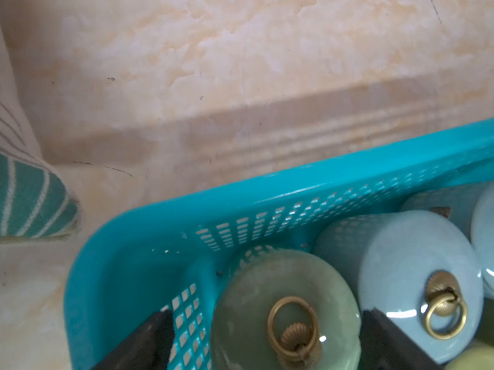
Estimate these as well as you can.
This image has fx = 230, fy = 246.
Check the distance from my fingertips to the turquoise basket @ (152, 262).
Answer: 6.9 cm
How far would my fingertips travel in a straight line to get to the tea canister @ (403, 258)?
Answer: 8.5 cm
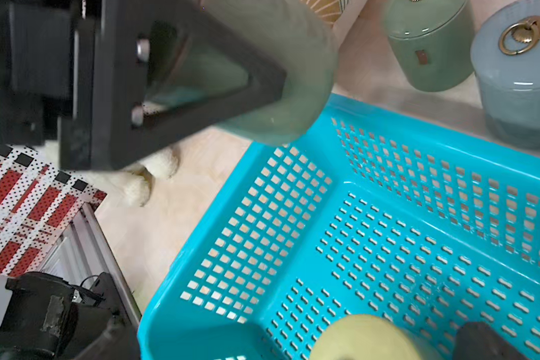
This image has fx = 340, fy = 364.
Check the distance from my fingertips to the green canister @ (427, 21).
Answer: 29.3 cm
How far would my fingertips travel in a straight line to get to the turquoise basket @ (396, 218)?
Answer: 25.3 cm
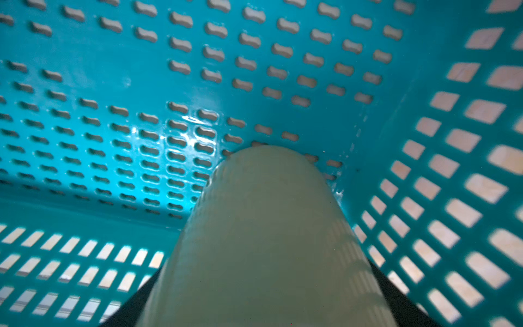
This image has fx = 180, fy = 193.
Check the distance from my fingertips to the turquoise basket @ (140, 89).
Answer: 10.7 cm
